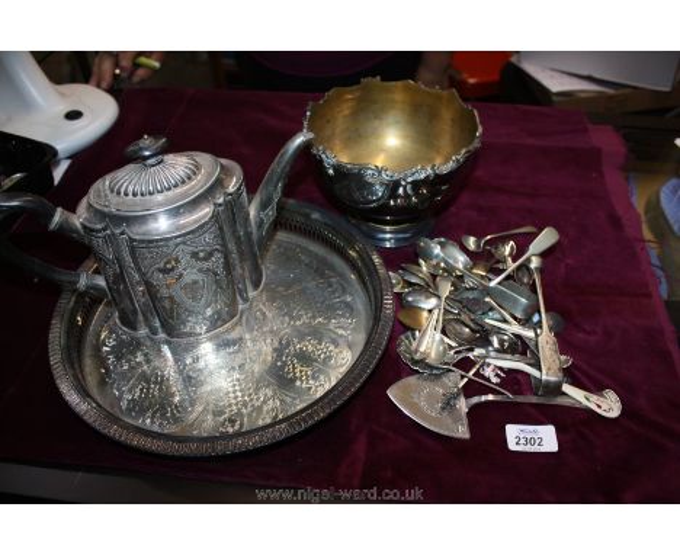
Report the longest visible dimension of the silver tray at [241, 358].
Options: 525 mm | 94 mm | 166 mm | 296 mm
296 mm
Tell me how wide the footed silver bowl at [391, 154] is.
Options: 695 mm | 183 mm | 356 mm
183 mm
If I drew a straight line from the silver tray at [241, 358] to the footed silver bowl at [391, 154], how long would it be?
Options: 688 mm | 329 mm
329 mm
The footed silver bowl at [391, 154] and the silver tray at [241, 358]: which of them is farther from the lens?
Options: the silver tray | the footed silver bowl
the footed silver bowl
